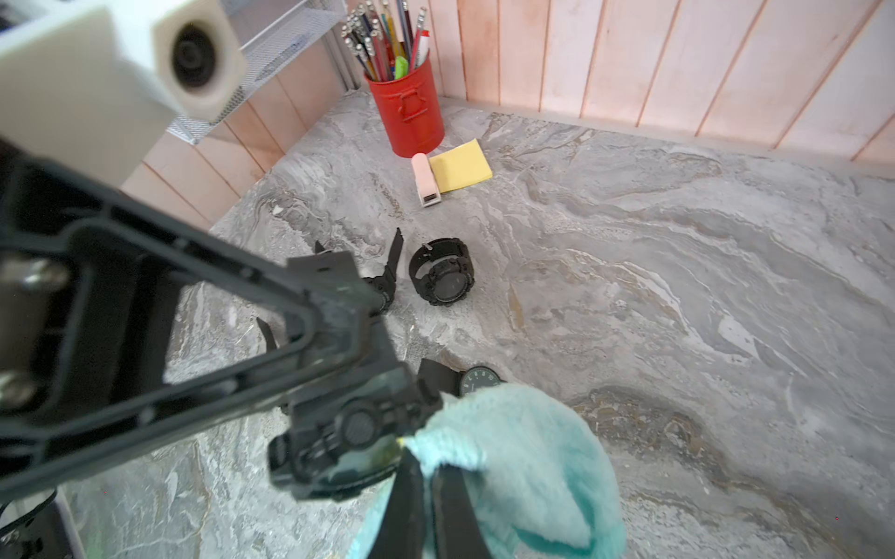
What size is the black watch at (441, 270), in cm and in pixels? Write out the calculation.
Physical size ≈ 7.7 cm
Edges: (431, 241), (453, 302)
Apparent size = sqrt((453 - 431)^2 + (302 - 241)^2) = 65 px
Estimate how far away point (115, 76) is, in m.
0.09
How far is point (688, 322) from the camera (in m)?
0.29
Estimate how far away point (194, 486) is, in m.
0.32
